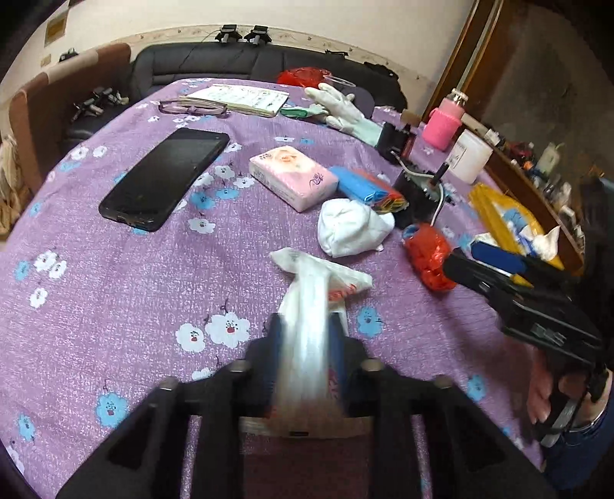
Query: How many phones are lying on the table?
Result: Just one
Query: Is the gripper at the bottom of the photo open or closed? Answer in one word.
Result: Open
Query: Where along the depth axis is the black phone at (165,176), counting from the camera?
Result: ~186 millimeters
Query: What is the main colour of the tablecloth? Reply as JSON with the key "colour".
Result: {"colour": "purple"}
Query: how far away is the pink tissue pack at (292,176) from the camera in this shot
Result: ~204 millimeters
